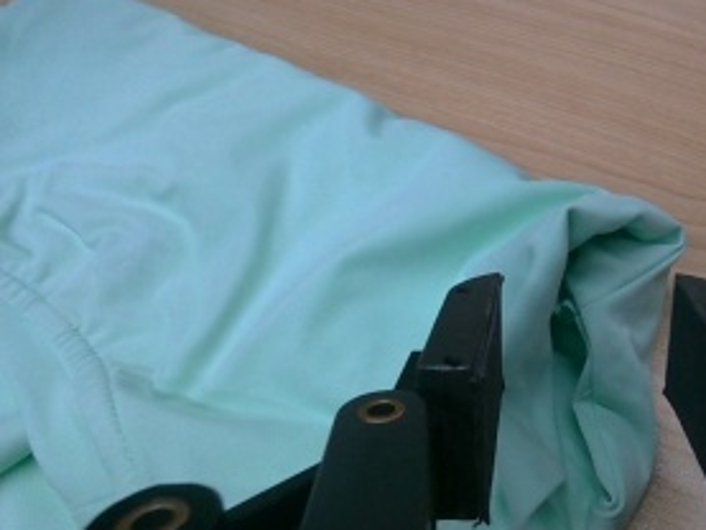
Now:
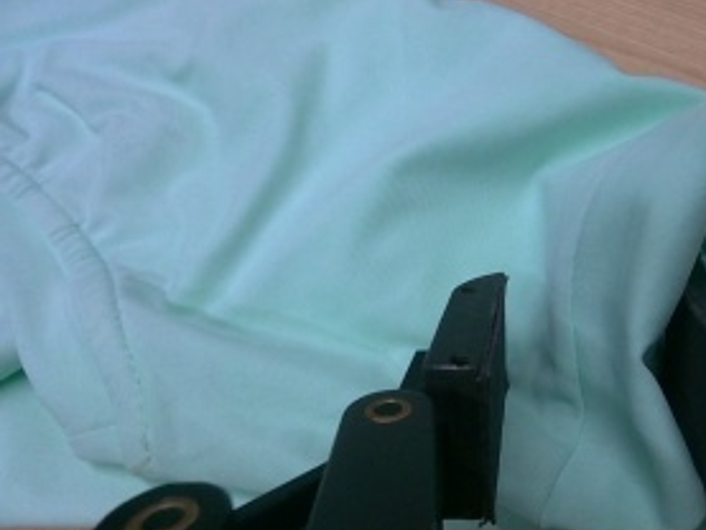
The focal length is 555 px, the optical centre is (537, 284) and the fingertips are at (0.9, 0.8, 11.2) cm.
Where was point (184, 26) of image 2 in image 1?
[163, 149]
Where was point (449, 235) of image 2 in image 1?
[394, 316]
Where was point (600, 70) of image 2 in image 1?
[506, 177]
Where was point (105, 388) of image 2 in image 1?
[103, 467]
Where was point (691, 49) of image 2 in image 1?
[591, 145]
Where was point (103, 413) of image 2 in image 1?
[102, 489]
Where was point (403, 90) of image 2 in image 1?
[351, 199]
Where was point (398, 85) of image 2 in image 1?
[347, 195]
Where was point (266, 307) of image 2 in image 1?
[237, 388]
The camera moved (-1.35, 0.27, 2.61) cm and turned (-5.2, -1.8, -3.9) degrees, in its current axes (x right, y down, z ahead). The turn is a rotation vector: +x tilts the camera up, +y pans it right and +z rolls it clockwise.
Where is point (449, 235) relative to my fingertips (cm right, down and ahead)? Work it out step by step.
In image 1: (394, 316)
Lens distortion: small
Corrected for the turn = (394, 316) rotated by (5.2, 1.8, 3.9) degrees = (412, 256)
Disparity in x = 412 − 449 = -37 px
Pixels from centre = 412 − 537 = -125 px
Depth = (focal length × move right − pixels from centre × move ahead) ÷ disparity = (555 × (-1.35) − (-125) × 2.61) ÷ (-37) = (-749.25 − (-326.25)) ÷ (-37) = -423 ÷ (-37) = 11.4 cm
Right of the camera = (x − centre x) × depth ÷ focal length = (449 − 537) × 11.4 ÷ 555 = -1.8 cm
Down from the camera = (y − centre y) × depth ÷ focal length = (235 − 284) × 11.4 ÷ 555 = -1.0 cm
From the fingertips = (right, down, depth) − fingertips = (-1.8, -1.0, 11.4) − (0.9, 0.8, 11.2) = (-2.7, -1.8, 0.2) cm
Between the fingers? maybe
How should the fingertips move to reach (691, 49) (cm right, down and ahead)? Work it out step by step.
In image 1: (591, 145)
Lens distortion: small
Corrected for the turn = (591, 145) rotated by (5.2, 1.8, 3.9) degrees = (622, 94)
Disparity in x = 622 − 691 = -69 px
Pixels from centre = 622 − 537 = 85 px
Depth = (focal length × move right − pixels from centre × move ahead) ÷ disparity = (555 × (-1.35) − 85 × 2.61) ÷ (-69) = (-749.25 − 221.85) ÷ (-69) = -971.1 ÷ (-69) = 14.1 cm
Right of the camera = (x − centre x) × depth ÷ focal length = (691 − 537) × 14.1 ÷ 555 = 3.9 cm
Down from the camera = (y − centre y) × depth ÷ focal length = (49 − 284) × 14.1 ÷ 555 = -6.0 cm
From the fingertips = (right, down, depth) − fingertips = (3.9, -6.0, 14.1) − (0.9, 0.8, 11.2) = (3.0, -6.8, 2.9) cm
Between the fingers? no
